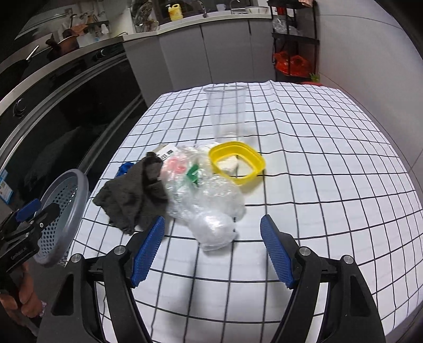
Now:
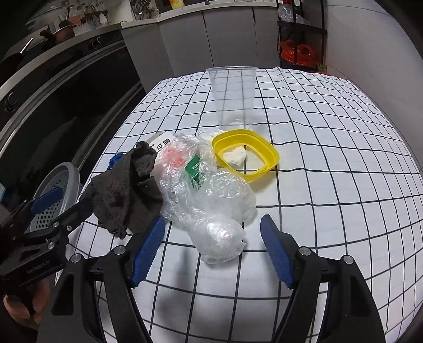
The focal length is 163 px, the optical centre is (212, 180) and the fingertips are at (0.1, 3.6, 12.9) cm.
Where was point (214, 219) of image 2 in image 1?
[210, 213]
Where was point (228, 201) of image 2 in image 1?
[221, 199]
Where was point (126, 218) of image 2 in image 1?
[137, 216]
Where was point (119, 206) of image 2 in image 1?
[131, 205]
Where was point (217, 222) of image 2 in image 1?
[213, 215]
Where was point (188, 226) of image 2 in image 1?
[189, 221]
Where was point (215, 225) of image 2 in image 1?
[211, 217]
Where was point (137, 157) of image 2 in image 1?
[148, 164]
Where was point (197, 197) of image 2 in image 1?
[196, 197]
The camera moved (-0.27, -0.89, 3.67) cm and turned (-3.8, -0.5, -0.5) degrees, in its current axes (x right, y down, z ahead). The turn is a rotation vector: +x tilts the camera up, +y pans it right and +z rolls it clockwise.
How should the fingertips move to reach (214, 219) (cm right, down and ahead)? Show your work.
Match in image 1: (210, 213)
Lens distortion: small
Without the rotation = (210, 213) rotated by (3.8, 0.5, 0.5) degrees = (211, 202)
Parallax in y = 202 − 219 = -17 px
Pixels from centre = 202 − 180 = 22 px
Depth = (focal length × move down − pixels from centre × move ahead) ÷ parallax = (163 × (-0.89) − 22 × 3.67) ÷ (-17) = (-145.07 − 80.74) ÷ (-17) = -225.81 ÷ (-17) = 13.3 cm
Right of the camera = (x − centre x) × depth ÷ focal length = (214 − 212) × 13.3 ÷ 163 = 0.2 cm
Down from the camera = (y − centre y) × depth ÷ focal length = (219 − 180) × 13.3 ÷ 163 = 3.2 cm
Offset = (right, down, depth) − fingertips = (0.2, 3.2, 13.3) − (0.1, 3.6, 12.9) = (0.1, -0.4, 0.4) cm
Would closing now pinch that exact spot? yes
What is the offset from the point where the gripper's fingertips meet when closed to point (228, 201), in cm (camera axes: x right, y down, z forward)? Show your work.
Match in image 1: (221, 199)
Lens distortion: small
Without the rotation = (221, 199) rotated by (3.8, 0.5, 0.5) degrees = (222, 188)
Parallax in y = 188 − 201 = -13 px
Pixels from centre = 188 − 180 = 8 px
Depth = (focal length × move down − pixels from centre × move ahead) ÷ parallax = (163 × (-0.89) − 8 × 3.67) ÷ (-13) = (-145.07 − 29.36) ÷ (-13) = -174.43 ÷ (-13) = 13.4 cm
Right of the camera = (x − centre x) × depth ÷ focal length = (228 − 212) × 13.4 ÷ 163 = 1.3 cm
Down from the camera = (y − centre y) × depth ÷ focal length = (201 − 180) × 13.4 ÷ 163 = 1.7 cm
Offset = (right, down, depth) − fingertips = (1.3, 1.7, 13.4) − (0.1, 3.6, 12.9) = (1.2, -1.9, 0.5) cm
Would closing now pinch that exact spot? maybe
